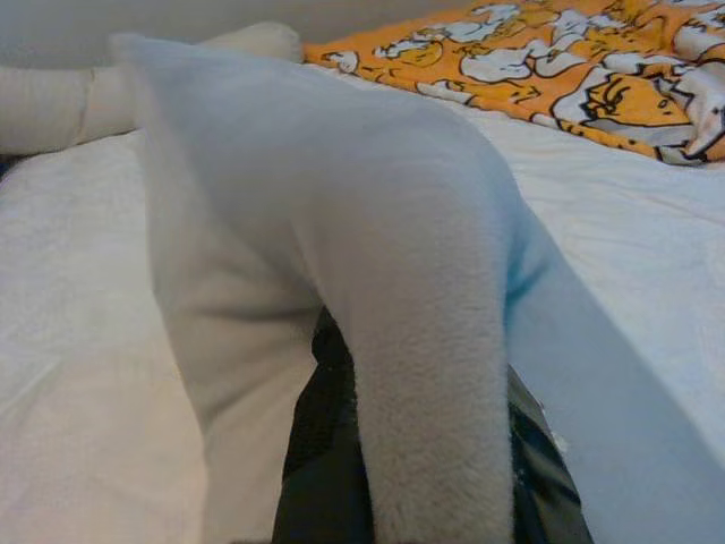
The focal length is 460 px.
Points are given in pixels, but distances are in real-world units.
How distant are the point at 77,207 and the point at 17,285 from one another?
0.177m

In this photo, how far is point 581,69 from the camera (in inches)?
26.33

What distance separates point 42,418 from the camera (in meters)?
0.349

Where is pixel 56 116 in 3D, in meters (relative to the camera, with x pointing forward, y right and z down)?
(0.862, -0.589, -0.295)

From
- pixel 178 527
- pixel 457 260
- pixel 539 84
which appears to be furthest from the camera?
pixel 539 84

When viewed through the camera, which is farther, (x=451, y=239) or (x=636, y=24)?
(x=636, y=24)

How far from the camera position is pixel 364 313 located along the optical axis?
6.4 cm

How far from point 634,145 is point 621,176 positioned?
0.229ft

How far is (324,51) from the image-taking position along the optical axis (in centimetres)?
107.0

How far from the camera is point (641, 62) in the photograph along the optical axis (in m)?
0.662

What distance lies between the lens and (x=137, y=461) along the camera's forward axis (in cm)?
30.4

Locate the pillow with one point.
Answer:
(341, 261)

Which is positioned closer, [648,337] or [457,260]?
[457,260]

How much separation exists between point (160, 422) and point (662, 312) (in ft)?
1.215

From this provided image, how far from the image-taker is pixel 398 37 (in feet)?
3.471

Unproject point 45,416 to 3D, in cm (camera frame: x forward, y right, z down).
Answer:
(35.0, -24.7, 11.1)

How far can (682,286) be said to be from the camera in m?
0.349

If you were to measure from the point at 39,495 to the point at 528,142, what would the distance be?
583 mm
